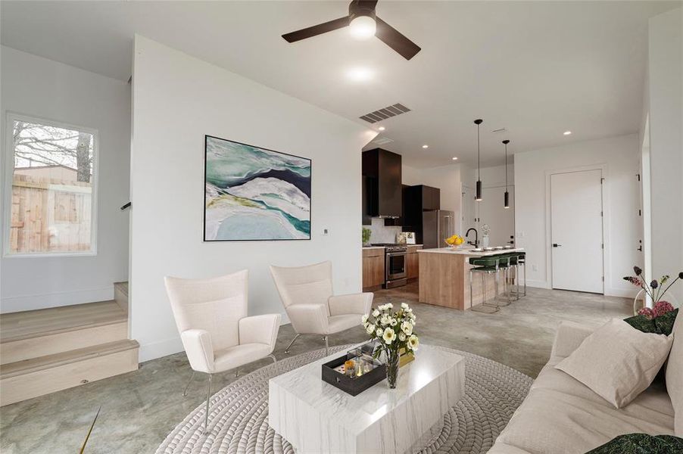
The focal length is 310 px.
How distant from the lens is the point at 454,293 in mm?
4750

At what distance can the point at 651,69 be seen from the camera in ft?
8.34

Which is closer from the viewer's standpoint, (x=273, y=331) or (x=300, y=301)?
(x=273, y=331)

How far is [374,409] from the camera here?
55.3 inches

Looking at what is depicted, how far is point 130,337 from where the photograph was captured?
279 cm

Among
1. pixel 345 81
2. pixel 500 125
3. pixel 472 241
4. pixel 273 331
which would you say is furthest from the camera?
pixel 472 241

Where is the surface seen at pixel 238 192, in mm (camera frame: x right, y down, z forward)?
(-1192, -397, 3527)

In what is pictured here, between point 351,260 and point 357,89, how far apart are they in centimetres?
250

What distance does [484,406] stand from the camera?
2.10 m

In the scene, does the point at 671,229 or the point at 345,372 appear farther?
the point at 671,229

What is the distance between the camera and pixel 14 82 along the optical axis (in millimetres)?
3062

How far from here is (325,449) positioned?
52.4 inches

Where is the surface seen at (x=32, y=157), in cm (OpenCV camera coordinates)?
(-324, -73, 321)

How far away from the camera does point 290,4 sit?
2445 mm

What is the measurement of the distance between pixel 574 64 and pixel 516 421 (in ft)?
12.3

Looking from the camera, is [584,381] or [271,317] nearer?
[584,381]

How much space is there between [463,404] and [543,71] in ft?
11.7

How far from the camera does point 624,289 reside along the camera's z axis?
18.4ft

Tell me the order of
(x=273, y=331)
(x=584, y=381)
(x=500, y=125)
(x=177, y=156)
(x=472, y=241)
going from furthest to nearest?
(x=472, y=241), (x=500, y=125), (x=177, y=156), (x=273, y=331), (x=584, y=381)

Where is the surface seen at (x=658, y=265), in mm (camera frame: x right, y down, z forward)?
(2619, 316, 2527)

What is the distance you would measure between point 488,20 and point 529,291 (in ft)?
17.5

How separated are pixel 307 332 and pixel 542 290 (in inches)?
224

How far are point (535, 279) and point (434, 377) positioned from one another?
616 centimetres
